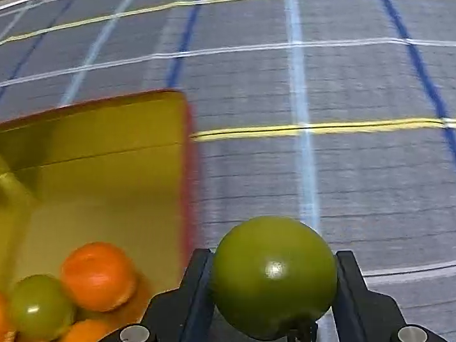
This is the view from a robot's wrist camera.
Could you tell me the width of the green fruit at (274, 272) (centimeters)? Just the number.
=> 3.4
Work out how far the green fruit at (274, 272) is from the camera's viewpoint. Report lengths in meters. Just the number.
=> 0.097
